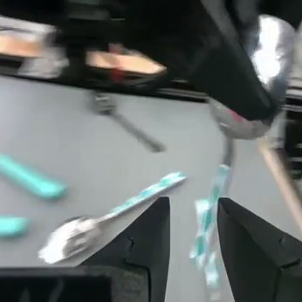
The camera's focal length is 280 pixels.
Are my fingertips within 210 millimetres of the teal-handled spoons at x=10, y=173? Answer in JSON. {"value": false}
